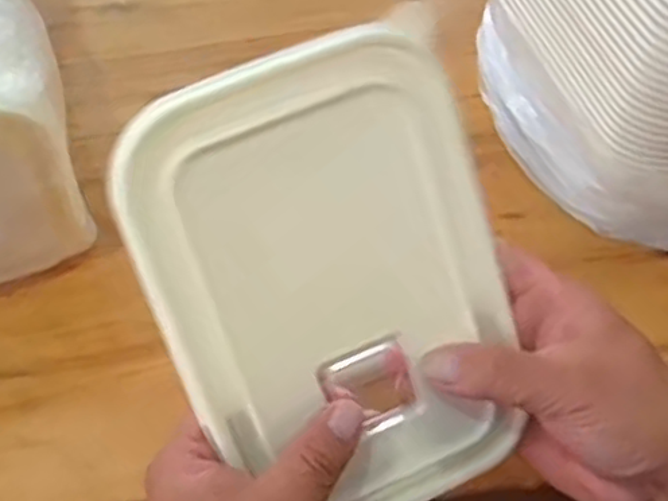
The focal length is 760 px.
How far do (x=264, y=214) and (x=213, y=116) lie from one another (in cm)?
4.2

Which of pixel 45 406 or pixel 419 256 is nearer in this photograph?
pixel 419 256

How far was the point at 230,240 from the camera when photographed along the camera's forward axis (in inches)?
11.13

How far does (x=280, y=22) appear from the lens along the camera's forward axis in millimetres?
608

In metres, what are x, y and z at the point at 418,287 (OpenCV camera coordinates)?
(0.033, 0.014, 0.314)

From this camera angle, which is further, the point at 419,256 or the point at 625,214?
the point at 625,214

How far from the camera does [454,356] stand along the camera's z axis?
1.054 ft

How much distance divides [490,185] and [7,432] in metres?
0.334

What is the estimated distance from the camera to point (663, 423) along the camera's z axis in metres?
0.315

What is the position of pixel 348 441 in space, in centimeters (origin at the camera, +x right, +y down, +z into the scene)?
(0.4, 7.5, 30.9)

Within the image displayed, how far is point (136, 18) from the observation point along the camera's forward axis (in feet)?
2.011

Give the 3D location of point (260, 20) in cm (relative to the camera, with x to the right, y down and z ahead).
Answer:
(-6.1, -18.7, 60.7)

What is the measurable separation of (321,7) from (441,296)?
38.0cm

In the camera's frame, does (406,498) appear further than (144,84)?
No

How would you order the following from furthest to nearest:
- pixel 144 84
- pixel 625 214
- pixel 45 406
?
pixel 144 84
pixel 625 214
pixel 45 406

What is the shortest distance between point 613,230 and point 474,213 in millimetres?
217

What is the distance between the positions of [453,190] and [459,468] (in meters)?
0.124

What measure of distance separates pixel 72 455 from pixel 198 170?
0.199 m

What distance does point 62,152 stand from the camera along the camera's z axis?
0.393m

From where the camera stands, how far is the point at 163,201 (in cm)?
26.7

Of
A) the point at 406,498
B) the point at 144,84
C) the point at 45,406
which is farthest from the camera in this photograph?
the point at 144,84

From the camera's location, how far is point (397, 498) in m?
0.336

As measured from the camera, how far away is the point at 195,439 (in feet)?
0.998
